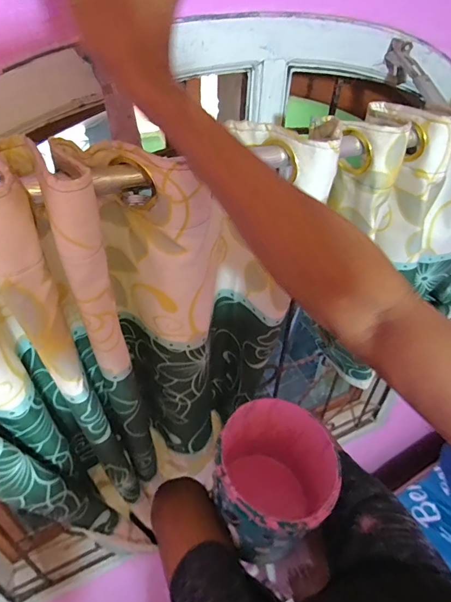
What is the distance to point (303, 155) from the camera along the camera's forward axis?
0.342m

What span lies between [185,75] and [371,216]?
271 mm

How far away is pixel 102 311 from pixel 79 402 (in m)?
0.124

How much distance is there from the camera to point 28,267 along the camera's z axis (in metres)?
0.294

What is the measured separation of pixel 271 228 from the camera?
0.262 meters

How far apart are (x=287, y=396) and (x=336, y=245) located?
123.8 centimetres

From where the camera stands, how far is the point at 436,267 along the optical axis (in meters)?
0.613

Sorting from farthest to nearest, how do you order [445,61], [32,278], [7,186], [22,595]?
[22,595] > [445,61] > [32,278] > [7,186]

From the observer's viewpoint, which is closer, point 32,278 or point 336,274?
point 336,274

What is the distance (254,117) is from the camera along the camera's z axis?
0.468 meters

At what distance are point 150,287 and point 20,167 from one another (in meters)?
0.169

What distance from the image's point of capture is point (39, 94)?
0.362 m

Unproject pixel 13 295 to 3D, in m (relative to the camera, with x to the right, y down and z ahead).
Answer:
(-0.165, -0.007, 0.305)

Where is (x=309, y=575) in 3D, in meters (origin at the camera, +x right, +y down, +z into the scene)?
(0.184, 0.576, 0.911)

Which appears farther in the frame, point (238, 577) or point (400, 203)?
point (238, 577)

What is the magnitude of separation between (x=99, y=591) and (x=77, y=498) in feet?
5.759

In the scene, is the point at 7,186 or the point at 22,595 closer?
the point at 7,186

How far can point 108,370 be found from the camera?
43.4cm

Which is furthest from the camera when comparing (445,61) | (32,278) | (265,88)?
(445,61)

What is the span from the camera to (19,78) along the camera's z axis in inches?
13.60

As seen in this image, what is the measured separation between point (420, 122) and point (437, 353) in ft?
0.967

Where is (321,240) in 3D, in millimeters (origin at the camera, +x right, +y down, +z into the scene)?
(68, -44, 259)

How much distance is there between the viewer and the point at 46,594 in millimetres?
1222
